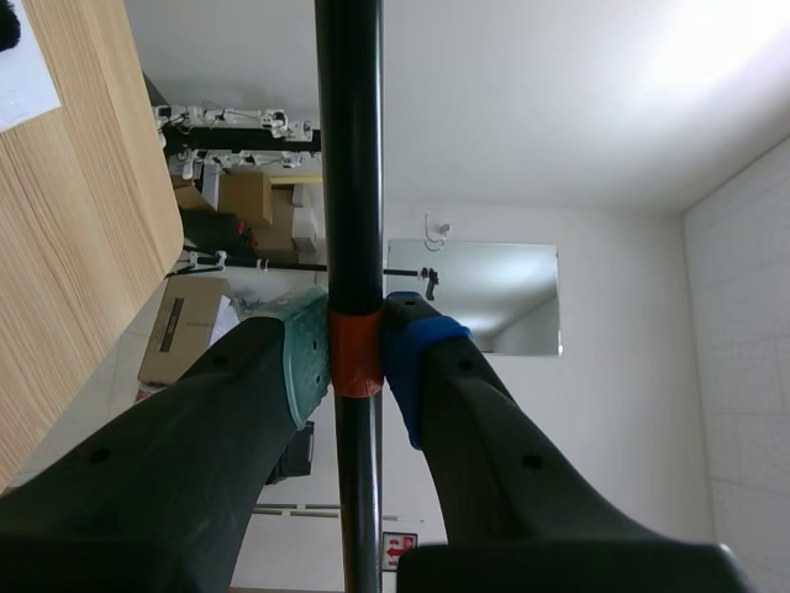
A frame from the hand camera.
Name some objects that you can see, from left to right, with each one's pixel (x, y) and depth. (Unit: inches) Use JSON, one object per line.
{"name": "white paper", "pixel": [27, 90], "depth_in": 10.6}
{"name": "cardboard box", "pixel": [188, 197], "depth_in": 81.4}
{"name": "cardboard box", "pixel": [194, 313], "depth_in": 82.9}
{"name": "black object", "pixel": [207, 138], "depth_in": 72.6}
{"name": "black object", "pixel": [211, 231], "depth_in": 86.9}
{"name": "white paper", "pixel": [227, 318], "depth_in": 88.0}
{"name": "cardboard box", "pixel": [248, 195], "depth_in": 87.6}
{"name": "cardboard box", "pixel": [275, 242], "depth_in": 95.0}
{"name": "black object", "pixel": [431, 274], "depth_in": 94.8}
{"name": "wall mirror", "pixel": [506, 294], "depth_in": 112.2}

